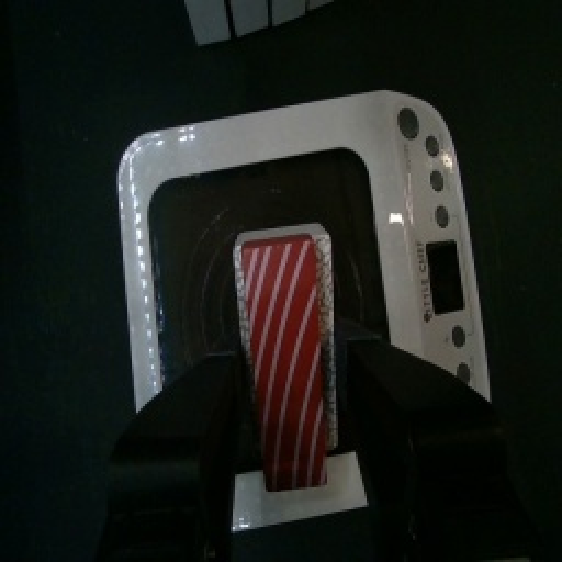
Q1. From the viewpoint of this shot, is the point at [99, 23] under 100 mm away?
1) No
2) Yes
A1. 1)

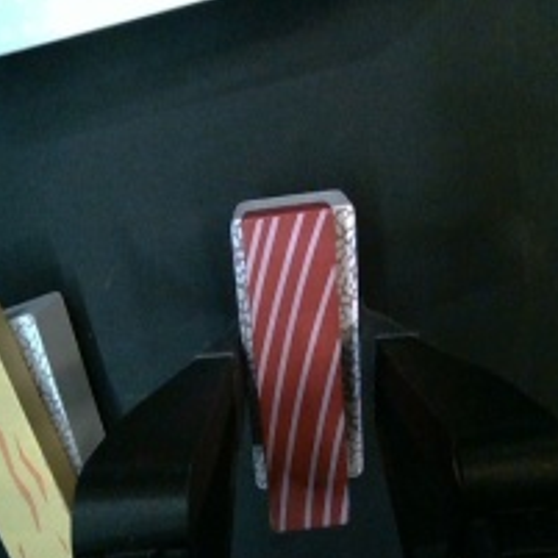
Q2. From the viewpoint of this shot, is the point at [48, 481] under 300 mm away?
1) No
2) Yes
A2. 2)

